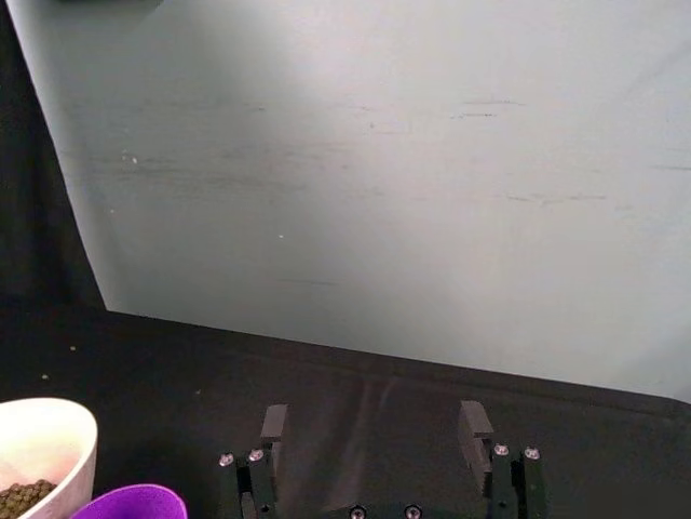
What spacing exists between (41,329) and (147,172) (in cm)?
41.1

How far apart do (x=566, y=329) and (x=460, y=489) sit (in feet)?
1.613

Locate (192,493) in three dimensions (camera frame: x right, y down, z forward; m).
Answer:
(-0.117, 0.180, 0.325)

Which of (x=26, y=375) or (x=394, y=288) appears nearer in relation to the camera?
(x=26, y=375)

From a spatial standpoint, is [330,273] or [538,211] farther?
[330,273]

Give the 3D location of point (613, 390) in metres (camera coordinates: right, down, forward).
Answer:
(0.272, 0.132, 0.426)

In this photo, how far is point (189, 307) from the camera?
3.141 ft

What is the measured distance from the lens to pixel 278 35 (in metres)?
0.702

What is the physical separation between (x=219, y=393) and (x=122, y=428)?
9.2 cm

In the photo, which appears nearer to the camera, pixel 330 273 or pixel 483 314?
pixel 483 314

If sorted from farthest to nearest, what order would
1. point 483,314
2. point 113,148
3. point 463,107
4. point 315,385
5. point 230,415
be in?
1. point 113,148
2. point 483,314
3. point 463,107
4. point 315,385
5. point 230,415

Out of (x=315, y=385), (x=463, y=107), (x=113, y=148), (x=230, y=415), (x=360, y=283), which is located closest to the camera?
(x=230, y=415)

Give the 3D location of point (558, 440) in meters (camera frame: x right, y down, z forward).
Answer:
(0.189, 0.159, 0.373)

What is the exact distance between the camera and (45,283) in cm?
88.4

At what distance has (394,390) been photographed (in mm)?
436

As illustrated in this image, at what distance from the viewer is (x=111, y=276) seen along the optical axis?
997 mm

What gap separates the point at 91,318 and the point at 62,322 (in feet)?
0.116

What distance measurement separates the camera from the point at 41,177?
0.832 m

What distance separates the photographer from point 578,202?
652 mm

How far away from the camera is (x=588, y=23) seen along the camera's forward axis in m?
0.574

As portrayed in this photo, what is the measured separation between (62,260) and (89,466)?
0.757 m

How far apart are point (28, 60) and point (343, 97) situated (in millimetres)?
676

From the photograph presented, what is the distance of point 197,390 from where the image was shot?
1.442 ft
